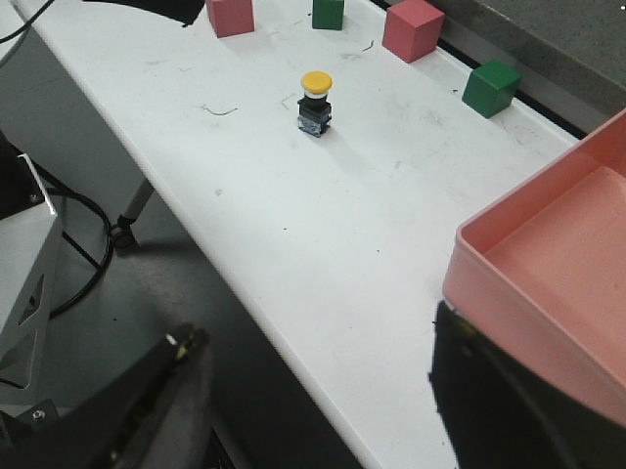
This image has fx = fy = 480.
Operator: Depth estimate for the point at [580, 413], please.
Robot: 7.2 cm, roughly.
Operator: Of the point at [323, 362] and the point at [514, 166], which is a longer way from the camera?
Robot: The farther one is the point at [514, 166].
Operator: What distance is the point at [416, 392] from the camera at?
Robot: Estimated at 43.7 cm.
